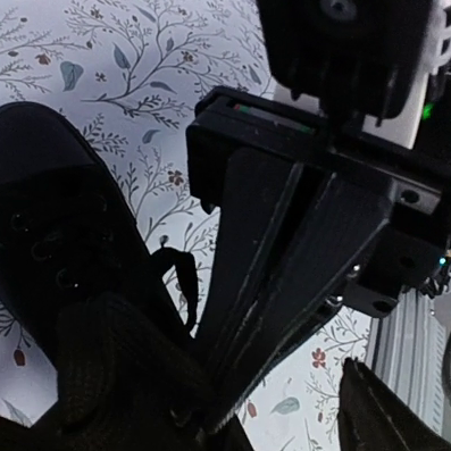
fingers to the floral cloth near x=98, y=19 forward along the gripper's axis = 29.9 cm
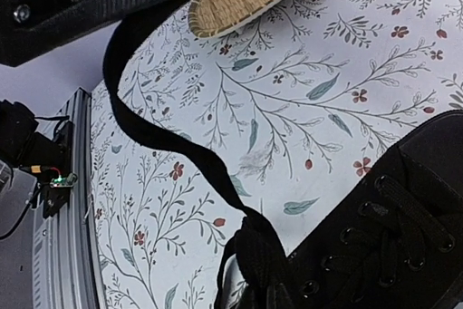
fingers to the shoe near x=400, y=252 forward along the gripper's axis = 3.0 cm
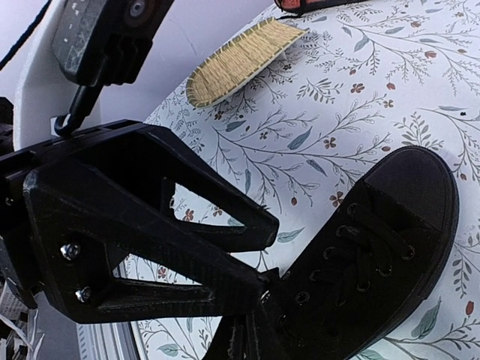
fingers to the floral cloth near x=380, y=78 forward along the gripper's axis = 20.3 cm
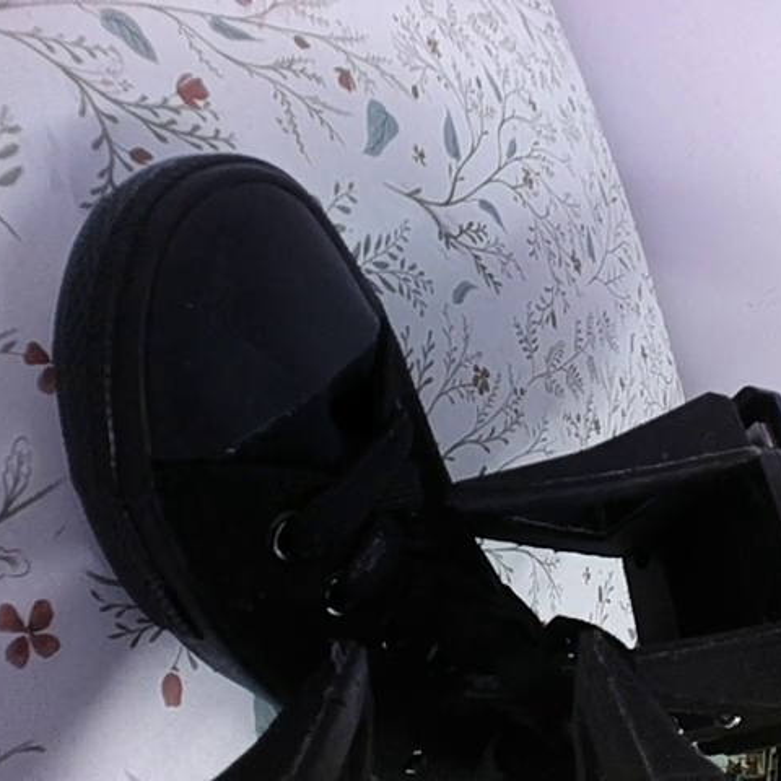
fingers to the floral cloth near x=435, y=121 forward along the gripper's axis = 21.5 cm
